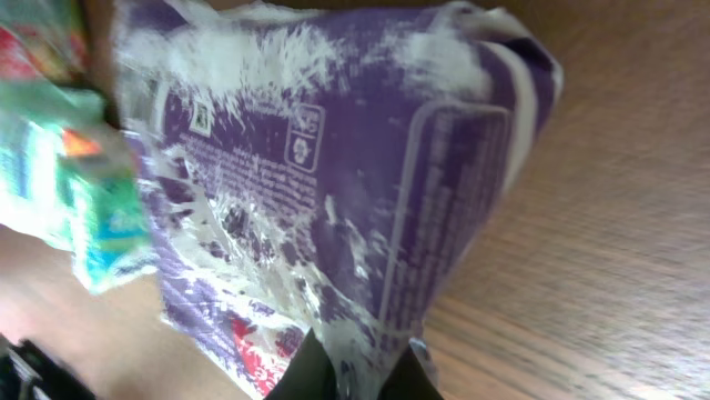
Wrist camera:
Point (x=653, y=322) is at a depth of 0.107 m.
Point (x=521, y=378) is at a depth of 0.136 m.
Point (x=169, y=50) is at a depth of 0.122 m.
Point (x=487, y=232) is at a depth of 0.125 m.
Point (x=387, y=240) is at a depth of 0.074 m.
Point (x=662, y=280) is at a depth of 0.103 m.
